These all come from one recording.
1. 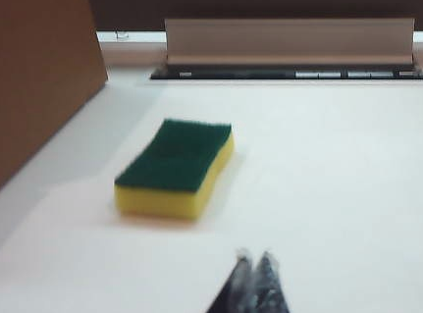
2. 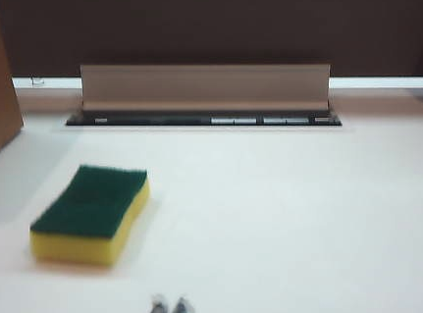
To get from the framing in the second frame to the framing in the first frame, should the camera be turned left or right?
Left
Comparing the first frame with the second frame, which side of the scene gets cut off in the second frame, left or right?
Left
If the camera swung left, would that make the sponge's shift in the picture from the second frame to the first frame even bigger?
Yes
